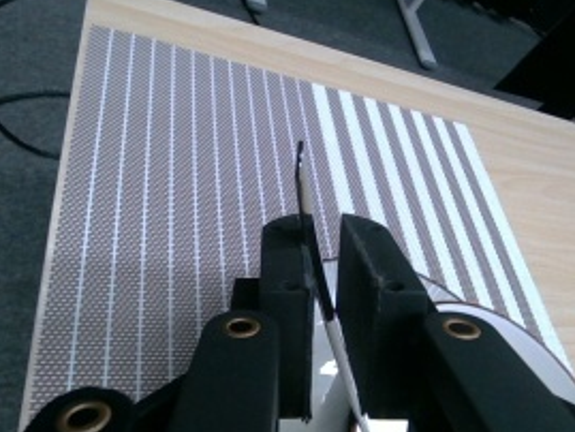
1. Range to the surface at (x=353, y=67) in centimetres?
38.1 centimeters
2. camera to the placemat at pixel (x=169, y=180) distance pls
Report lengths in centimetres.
24.5 centimeters
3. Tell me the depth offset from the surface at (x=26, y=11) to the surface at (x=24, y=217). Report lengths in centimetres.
-28.0 centimeters
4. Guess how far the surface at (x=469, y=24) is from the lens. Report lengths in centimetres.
233.4 centimeters
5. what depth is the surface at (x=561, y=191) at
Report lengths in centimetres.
41.1 centimeters
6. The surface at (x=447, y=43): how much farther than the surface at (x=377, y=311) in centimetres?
203.8 centimeters
